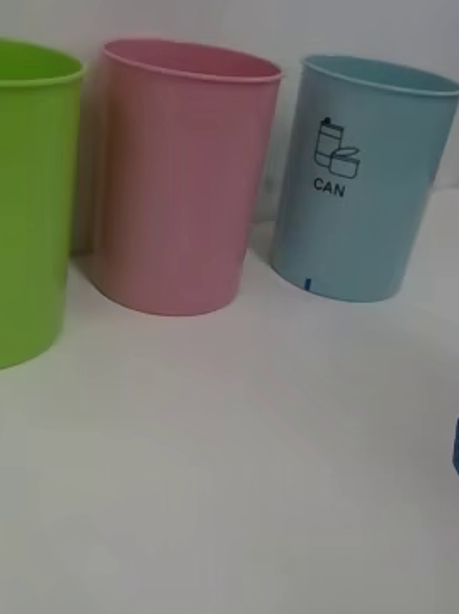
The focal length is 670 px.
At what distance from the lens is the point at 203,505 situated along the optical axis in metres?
0.406

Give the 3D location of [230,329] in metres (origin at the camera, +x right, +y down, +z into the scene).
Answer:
(0.000, 0.018, 0.586)

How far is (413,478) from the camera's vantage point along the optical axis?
0.451 metres

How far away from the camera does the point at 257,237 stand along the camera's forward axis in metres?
0.790

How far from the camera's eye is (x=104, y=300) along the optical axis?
59.8 centimetres

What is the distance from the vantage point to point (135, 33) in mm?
580

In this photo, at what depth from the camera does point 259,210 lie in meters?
0.815

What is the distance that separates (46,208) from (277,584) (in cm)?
27.6

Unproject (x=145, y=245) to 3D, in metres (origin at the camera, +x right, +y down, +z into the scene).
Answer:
(-0.071, -0.052, 0.556)

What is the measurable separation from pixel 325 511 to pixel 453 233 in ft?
1.815

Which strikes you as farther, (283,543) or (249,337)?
(249,337)

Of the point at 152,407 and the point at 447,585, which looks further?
the point at 152,407

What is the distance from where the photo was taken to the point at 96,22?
55.4 cm

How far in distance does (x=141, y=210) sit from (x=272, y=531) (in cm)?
27.2

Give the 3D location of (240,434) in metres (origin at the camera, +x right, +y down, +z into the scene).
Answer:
(0.007, 0.087, 0.467)

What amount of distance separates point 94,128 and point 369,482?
38.1 centimetres

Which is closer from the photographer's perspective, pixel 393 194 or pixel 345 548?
pixel 345 548

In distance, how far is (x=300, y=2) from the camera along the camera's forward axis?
681mm

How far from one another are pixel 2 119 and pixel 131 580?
27.3cm

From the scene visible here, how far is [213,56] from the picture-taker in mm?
603

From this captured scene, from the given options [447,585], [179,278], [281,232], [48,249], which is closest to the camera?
[447,585]

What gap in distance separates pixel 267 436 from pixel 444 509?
12.1 cm

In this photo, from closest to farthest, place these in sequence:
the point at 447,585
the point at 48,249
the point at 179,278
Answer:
the point at 447,585 < the point at 48,249 < the point at 179,278
